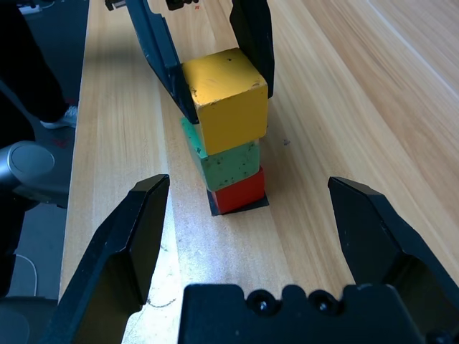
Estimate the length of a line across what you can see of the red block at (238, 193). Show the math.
True span: about 4.3 cm
Endpoints: (215, 205), (264, 181)
Apparent span = sqrt((264 - 215)^2 + (205 - 181)^2) = 55 px
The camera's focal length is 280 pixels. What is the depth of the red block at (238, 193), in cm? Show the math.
Depth = focal length * true span / apparent span = 280 * 4.3 / 55 = 21.9 cm
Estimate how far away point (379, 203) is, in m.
0.10
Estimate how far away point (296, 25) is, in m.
0.38
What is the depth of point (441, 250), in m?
0.20
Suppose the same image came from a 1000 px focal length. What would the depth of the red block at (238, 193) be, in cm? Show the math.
Depth = focal length * true span / apparent span = 1000 * 4.3 / 55 = 78.2 cm
